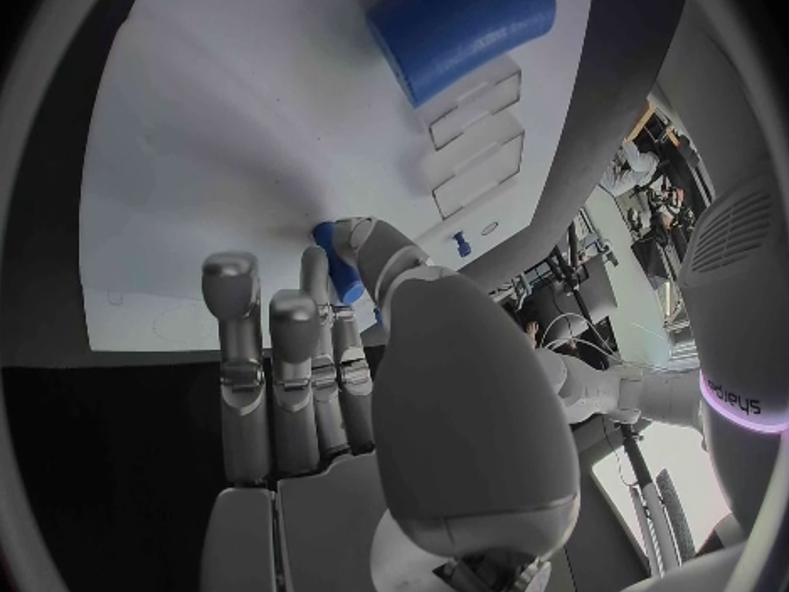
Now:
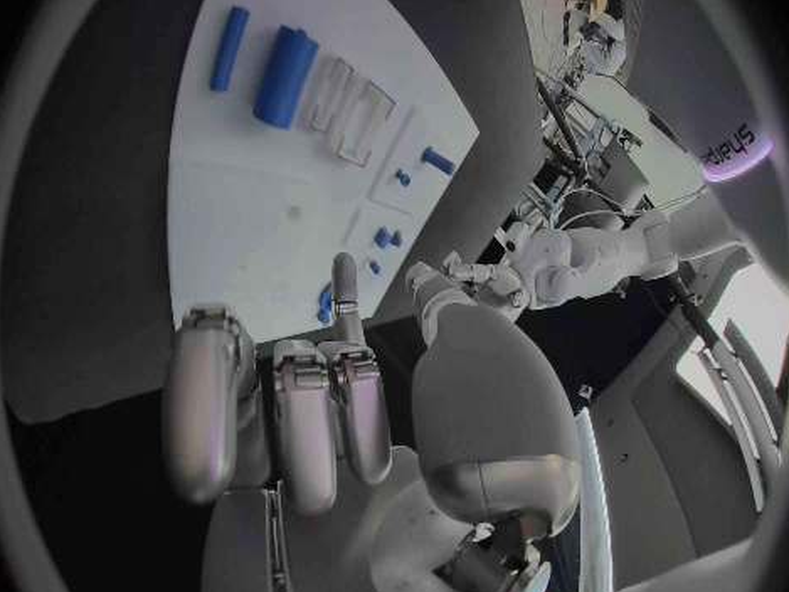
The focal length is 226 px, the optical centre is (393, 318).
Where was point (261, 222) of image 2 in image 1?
[270, 221]
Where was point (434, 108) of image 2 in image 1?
[524, 189]
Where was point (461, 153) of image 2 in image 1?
[508, 235]
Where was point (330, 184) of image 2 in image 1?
[390, 212]
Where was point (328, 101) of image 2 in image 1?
[470, 113]
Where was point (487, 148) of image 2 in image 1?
[522, 236]
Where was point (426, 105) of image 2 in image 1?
[522, 182]
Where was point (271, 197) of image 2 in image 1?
[304, 191]
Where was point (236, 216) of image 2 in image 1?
[231, 193]
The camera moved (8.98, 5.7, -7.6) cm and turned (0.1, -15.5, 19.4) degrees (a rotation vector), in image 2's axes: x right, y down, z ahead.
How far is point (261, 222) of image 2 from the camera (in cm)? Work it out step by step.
In image 1: (270, 221)
Lens distortion: too large to triangulate
Estimated depth ≈ 20.7 cm
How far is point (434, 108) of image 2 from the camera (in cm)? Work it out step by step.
In image 1: (524, 189)
Lens distortion: too large to triangulate
Estimated depth ≈ 24.0 cm
